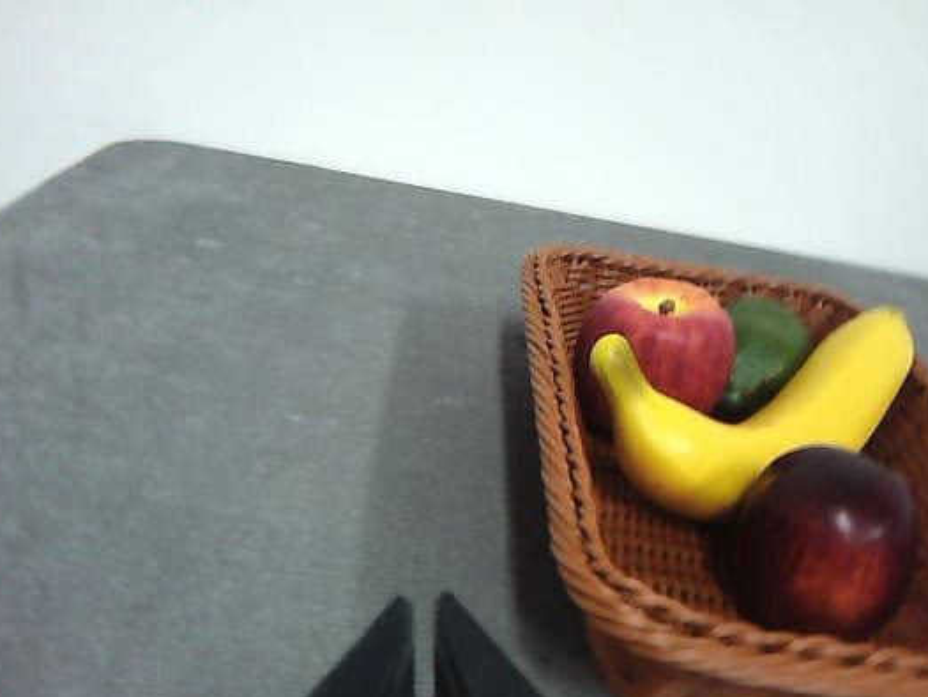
[request] Is the plum sitting left or right of the fingertips?
[reply] right
[request] After going 2 inches forward, am I still short of the brown wicker basket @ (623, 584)? Write 1 for yes and 0 for no.
[reply] 1
[request] In the direction the gripper is pointing, how far off is the red apple? Roughly is fine.
[reply] ~9 inches
[request] Quick one: lateral offset from the jaws to the red apple? Roughly is fine.
[reply] 4 inches right
[request] Project the fingertip-to-green fruit vector onto the approach axis: how long is it? Roughly is fine.
[reply] ~11 inches
[request] The gripper must shift which way to line up with the yellow banana, left or right?
[reply] right
[request] Measured only along the gripper's pointing direction, how far away from the fingertips is the yellow banana? Roughly is fine.
[reply] ~8 inches
